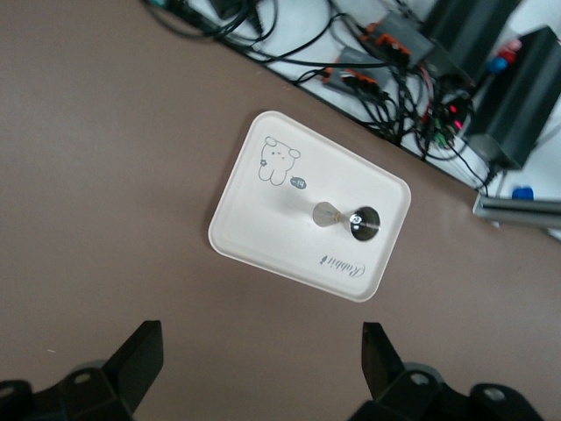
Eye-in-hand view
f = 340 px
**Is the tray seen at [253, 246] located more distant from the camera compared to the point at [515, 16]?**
No

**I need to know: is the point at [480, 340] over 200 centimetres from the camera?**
No

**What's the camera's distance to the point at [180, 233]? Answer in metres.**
0.470 metres

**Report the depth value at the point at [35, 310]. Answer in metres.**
0.419 metres

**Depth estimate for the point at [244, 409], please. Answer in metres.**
0.531 metres

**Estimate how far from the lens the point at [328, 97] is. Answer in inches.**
20.9 inches

